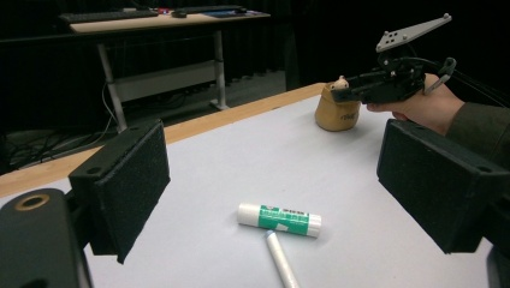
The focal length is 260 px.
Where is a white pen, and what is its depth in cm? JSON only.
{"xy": [273, 239], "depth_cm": 28.9}
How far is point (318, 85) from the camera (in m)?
0.787
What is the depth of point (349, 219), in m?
0.326
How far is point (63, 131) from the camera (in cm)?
172.3
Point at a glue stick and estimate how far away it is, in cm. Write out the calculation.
Position in the image: (262, 216)
Edges: (239, 211), (320, 226)
Apparent size = √((320 − 239)² + (226 − 211)²) = 82 px
Physical size ≈ 9.4 cm
Depth = focal length × physical size / apparent size = 260 × 9.4 / 82 = 29.8 cm
